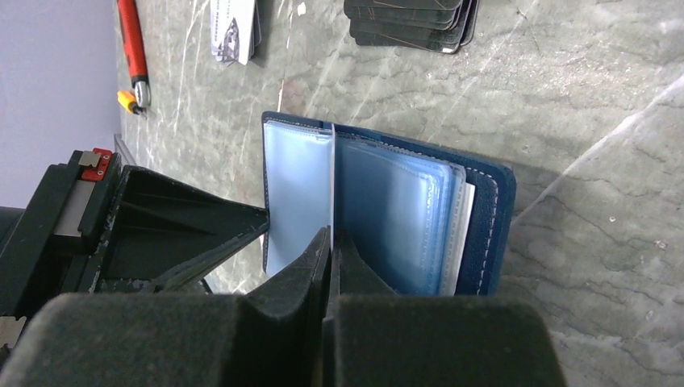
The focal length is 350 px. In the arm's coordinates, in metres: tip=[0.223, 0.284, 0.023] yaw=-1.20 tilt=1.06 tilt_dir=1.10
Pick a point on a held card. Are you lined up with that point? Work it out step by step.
Held card: at (332, 172)
Going straight down, the gripper lands at: (362, 229)
Gap right in the picture: about -0.007 m
Gap up in the picture: about 0.026 m
Picture right, in the arm's axes = (cos(yaw), sin(yaw)) = (cos(-1.20), sin(-1.20)) = (0.362, -0.932)
Picture up, in the arm's axes = (-sin(yaw), cos(yaw)) = (0.932, 0.362)
Move = gap right * picture right + gap up * picture up = -0.007 * (0.362, -0.932) + 0.026 * (0.932, 0.362) = (0.022, 0.016) m
New position = tip + move = (0.223, 0.284) + (0.022, 0.016) = (0.245, 0.300) m
Length of the move = sqrt(0.022^2 + 0.016^2) = 0.027 m
Lined up (within 0.02 m)? 0.027 >= 0.02, so no
